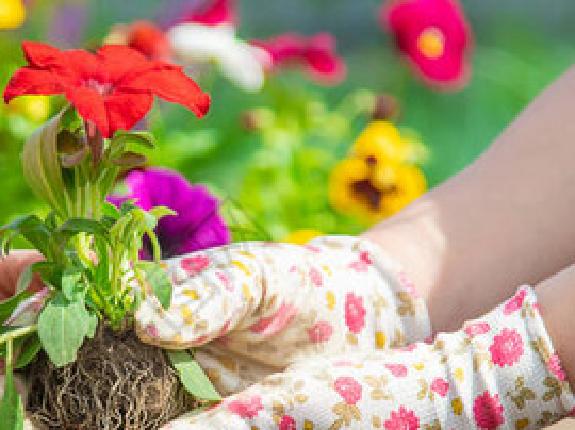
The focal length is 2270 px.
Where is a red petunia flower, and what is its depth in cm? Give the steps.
Pixel: (105, 84)
Edge pixels: (13, 73), (207, 96)
Span in pixels = √((207 - 13)² + (96 - 73)²) = 195 px
Real span ≈ 7.7 cm
Depth = focal length × real span / span in pixels = 2270 × 7.7 / 195 = 89.6 cm
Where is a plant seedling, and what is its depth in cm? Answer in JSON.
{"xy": [84, 265], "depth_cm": 92.3}
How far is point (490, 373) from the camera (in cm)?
95.0
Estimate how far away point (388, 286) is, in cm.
101.7
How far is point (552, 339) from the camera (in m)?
0.96
